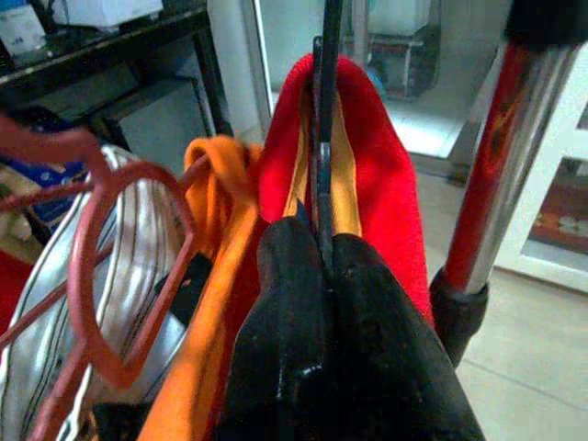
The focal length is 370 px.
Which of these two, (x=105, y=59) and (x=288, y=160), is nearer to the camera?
(x=288, y=160)

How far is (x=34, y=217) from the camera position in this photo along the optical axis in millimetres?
867

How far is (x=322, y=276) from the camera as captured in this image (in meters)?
0.073

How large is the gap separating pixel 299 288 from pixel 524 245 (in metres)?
1.078

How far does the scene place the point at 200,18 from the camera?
113.9cm

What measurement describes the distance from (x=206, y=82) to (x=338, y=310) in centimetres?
133.1

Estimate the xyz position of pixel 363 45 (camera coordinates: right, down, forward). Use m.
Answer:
(0.227, -0.550, 1.185)

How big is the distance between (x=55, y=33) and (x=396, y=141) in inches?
44.37

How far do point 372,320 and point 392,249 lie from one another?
0.071 meters

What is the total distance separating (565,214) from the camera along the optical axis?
0.873m

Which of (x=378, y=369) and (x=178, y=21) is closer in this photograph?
(x=378, y=369)

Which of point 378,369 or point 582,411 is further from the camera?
point 582,411

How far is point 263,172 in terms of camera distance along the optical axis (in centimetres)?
14.2

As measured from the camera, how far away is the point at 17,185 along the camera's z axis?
858mm

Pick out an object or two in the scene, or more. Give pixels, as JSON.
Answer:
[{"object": "dark thin hanger", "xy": [324, 119]}]

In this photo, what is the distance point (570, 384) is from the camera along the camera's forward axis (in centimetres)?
82.4

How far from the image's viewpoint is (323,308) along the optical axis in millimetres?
64

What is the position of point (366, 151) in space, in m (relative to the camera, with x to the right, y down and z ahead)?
(0.028, -0.025, 0.139)
